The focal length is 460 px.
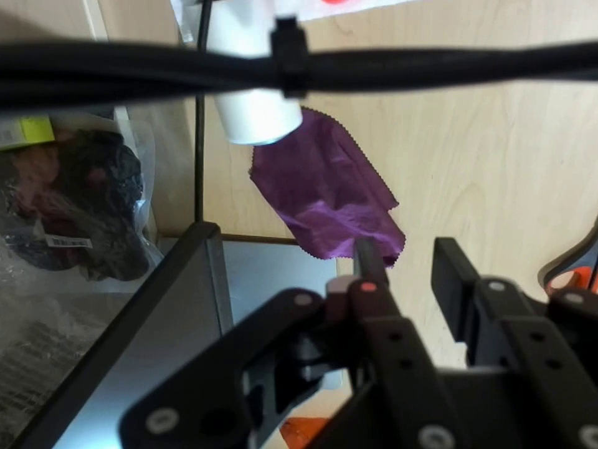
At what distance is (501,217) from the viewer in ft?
1.377

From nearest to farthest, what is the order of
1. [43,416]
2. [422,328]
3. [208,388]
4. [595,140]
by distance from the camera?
[208,388] < [43,416] < [595,140] < [422,328]

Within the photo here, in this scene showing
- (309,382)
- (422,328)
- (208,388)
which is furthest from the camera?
(422,328)

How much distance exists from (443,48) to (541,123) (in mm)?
103

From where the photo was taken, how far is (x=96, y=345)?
0.204 m

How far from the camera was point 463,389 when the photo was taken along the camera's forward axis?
0.294 ft

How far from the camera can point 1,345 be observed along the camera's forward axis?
52.8cm

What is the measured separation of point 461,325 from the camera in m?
0.138

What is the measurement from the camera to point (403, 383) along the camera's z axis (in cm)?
8.2

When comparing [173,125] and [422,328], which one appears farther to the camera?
[422,328]

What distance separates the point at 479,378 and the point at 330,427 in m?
0.034

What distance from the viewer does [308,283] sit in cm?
51.3

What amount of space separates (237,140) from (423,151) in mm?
165

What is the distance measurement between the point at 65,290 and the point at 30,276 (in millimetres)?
39

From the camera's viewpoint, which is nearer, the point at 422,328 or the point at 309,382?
the point at 309,382

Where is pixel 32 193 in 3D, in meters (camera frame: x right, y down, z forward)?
(-0.262, -0.030, 0.467)

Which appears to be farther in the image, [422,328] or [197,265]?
[422,328]

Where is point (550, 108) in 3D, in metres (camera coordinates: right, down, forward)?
(0.201, -0.093, 0.355)

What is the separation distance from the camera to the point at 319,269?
49.8 cm

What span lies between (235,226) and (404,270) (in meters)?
0.188

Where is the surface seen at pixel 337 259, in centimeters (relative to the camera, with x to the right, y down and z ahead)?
(4.2, 3.8, 49.2)

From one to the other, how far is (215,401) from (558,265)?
432 mm

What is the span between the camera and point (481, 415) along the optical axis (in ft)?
0.272
